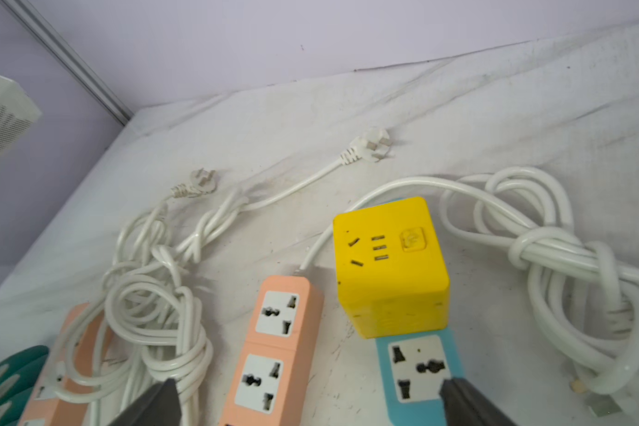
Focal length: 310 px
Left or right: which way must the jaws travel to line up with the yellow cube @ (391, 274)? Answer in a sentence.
The lateral correction needed for the yellow cube @ (391, 274) is to the right.
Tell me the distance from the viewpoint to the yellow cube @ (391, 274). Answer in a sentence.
The distance between the lens and the yellow cube @ (391, 274) is 17.1 centimeters.
